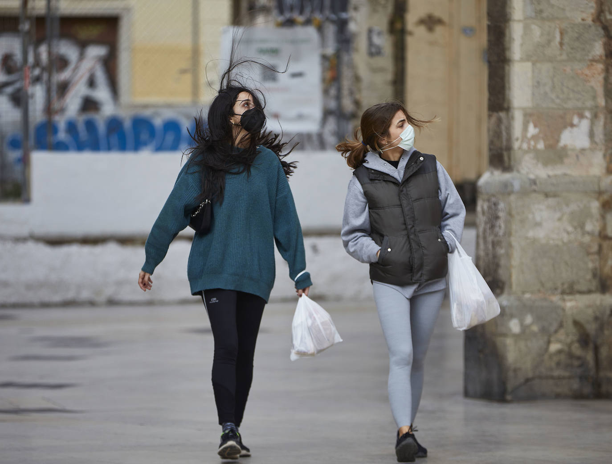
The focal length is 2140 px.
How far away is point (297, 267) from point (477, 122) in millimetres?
18095

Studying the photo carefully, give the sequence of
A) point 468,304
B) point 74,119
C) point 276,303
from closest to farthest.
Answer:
point 468,304
point 276,303
point 74,119

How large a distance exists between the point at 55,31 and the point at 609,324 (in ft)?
46.8

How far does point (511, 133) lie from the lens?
13.2 meters

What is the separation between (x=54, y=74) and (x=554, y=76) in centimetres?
1299

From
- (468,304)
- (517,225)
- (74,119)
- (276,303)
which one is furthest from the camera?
(74,119)

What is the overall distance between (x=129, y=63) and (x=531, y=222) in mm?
26927

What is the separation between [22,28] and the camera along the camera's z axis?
2512 centimetres

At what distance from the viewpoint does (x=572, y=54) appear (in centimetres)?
1327

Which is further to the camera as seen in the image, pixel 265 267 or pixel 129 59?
pixel 129 59

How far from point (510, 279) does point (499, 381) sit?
629 mm

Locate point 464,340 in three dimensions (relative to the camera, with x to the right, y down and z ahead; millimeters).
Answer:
(990, 678, 13352)

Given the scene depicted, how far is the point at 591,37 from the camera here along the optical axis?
43.5 ft

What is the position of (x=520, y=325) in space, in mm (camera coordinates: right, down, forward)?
(1314, 570, 13109)

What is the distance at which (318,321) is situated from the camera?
33.2 ft

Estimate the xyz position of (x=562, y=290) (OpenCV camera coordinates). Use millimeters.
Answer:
(1594, 361, 13258)

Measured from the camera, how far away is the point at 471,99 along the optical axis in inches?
1103

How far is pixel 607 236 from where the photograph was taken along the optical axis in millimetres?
13391

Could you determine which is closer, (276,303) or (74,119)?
(276,303)

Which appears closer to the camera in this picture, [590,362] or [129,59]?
[590,362]

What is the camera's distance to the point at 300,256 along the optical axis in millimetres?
10391

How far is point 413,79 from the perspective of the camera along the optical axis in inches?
1084

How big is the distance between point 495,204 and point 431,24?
14.3 meters
